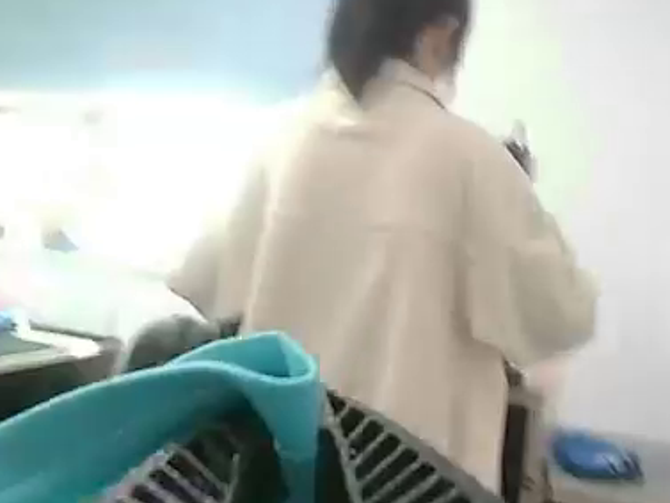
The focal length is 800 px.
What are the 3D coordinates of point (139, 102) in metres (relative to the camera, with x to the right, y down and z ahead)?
(-0.628, -0.480, 2.616)

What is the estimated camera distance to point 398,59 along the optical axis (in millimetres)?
1023

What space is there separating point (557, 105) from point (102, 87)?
1.476m

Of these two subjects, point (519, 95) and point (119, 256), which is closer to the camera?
point (519, 95)

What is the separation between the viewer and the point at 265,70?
2459 mm

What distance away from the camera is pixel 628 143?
6.411 ft

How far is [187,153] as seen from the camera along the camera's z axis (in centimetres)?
255.4

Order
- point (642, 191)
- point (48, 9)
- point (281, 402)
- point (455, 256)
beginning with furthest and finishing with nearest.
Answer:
point (48, 9) > point (642, 191) > point (455, 256) > point (281, 402)

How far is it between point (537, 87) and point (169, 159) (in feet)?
3.854

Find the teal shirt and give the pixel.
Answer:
(61, 466)

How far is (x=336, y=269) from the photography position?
98.1 cm

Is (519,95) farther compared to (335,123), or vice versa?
(519,95)

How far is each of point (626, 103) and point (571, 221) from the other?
1.020 feet

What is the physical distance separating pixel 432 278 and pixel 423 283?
0.042 ft

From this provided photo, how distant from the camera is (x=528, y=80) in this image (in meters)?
2.045

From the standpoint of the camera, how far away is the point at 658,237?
1.918 meters

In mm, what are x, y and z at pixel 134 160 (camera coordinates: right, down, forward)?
(-646, -292, 2619)

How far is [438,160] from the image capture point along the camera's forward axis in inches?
37.30
